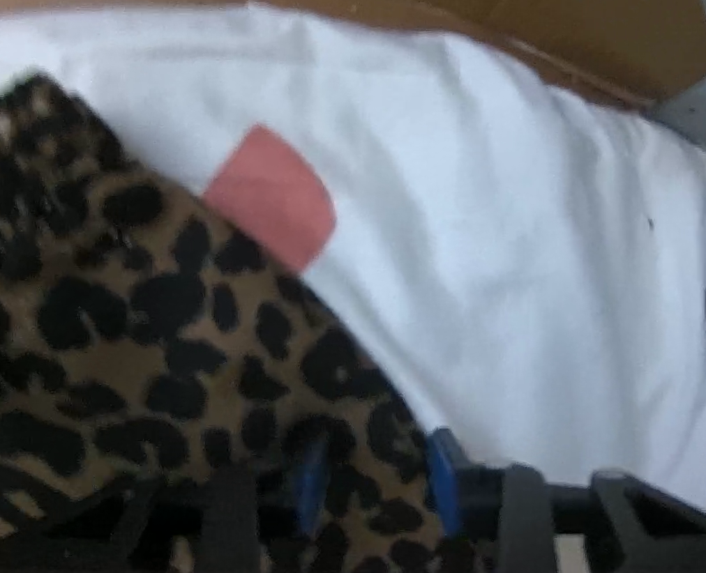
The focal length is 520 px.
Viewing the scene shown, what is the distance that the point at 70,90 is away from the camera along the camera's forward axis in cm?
17.3

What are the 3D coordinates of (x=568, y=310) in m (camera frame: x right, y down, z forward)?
(0.082, 0.008, 0.186)

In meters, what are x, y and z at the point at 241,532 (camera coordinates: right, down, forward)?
(-0.018, 0.038, 0.073)

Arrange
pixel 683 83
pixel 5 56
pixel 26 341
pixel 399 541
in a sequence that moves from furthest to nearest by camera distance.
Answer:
pixel 683 83, pixel 5 56, pixel 399 541, pixel 26 341

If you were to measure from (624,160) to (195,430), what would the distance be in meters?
0.204

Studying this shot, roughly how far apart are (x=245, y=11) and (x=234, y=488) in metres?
0.184

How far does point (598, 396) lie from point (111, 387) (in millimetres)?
171

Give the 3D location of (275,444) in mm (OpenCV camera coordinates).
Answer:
(-21, 42, 133)

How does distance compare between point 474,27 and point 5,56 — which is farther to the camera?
point 474,27

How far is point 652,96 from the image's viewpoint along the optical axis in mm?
230

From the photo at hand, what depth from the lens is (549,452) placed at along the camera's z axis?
6.99 inches

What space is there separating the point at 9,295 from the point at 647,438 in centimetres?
23.5

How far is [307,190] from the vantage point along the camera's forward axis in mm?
180

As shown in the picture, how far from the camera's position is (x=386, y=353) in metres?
0.173

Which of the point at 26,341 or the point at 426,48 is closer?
the point at 26,341

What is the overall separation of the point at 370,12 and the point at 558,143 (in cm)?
10.4

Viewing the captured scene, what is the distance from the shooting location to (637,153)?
21.6 centimetres

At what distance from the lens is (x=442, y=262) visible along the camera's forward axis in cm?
18.4

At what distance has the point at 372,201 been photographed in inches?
7.21

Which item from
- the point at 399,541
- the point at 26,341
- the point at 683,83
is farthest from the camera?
the point at 683,83

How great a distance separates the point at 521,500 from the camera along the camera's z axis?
3.27 inches

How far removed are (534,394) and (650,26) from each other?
0.173m
